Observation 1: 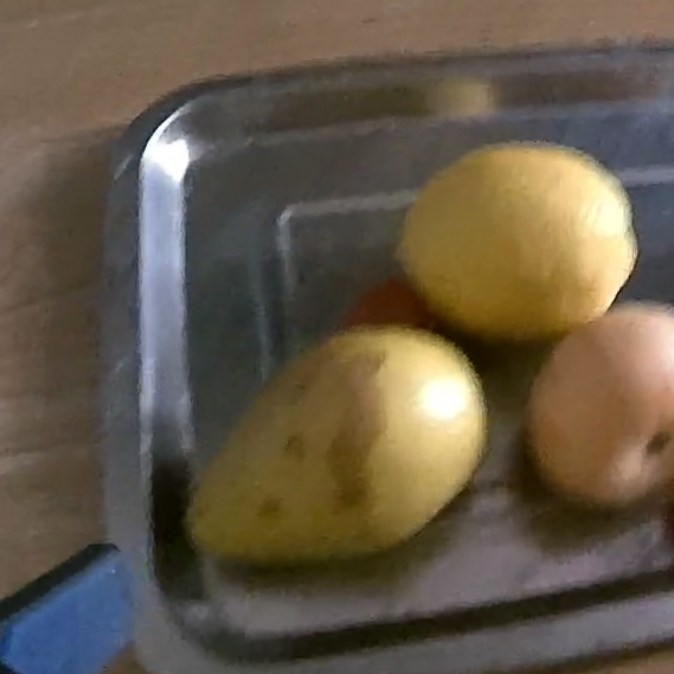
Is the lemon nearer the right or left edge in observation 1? right
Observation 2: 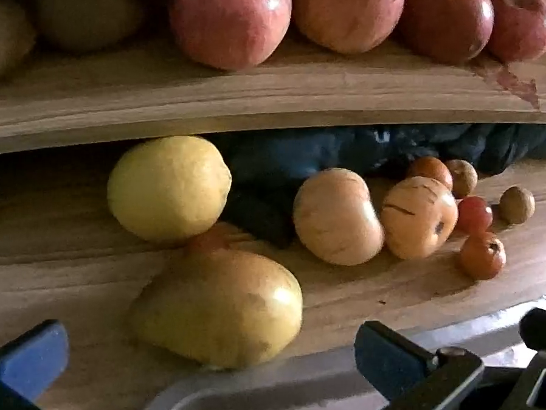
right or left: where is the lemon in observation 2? left
